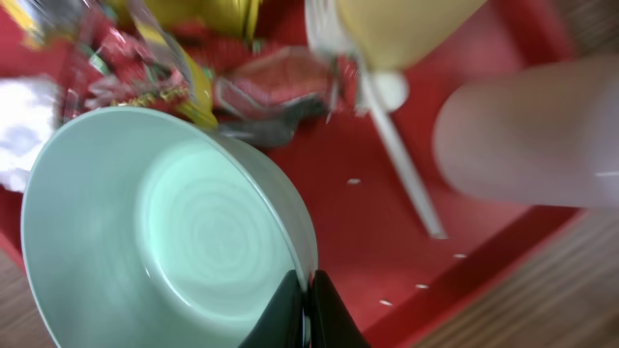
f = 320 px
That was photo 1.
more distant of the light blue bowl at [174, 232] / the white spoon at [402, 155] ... The white spoon
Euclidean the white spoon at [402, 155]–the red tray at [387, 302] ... 0.090m
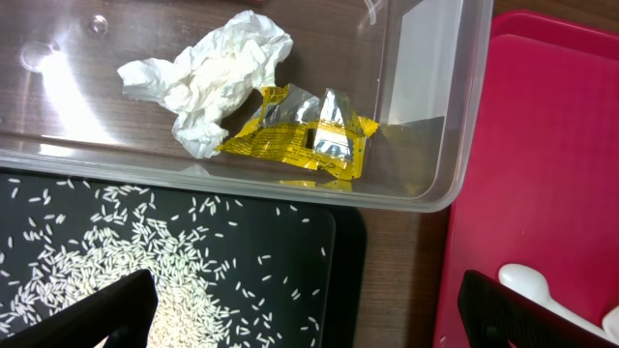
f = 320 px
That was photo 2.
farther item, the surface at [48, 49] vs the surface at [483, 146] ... The surface at [483, 146]
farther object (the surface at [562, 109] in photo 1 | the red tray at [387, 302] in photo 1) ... The red tray at [387, 302] in photo 1
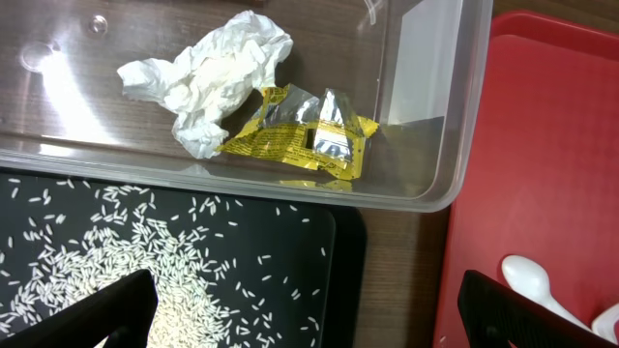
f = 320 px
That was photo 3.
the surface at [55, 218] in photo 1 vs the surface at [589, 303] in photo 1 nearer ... The surface at [55, 218] in photo 1
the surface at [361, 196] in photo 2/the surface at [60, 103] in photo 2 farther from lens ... The surface at [60, 103] in photo 2
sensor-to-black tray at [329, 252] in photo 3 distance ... 0.240m
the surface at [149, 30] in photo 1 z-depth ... 0.112m
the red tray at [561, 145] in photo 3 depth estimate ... 0.285m
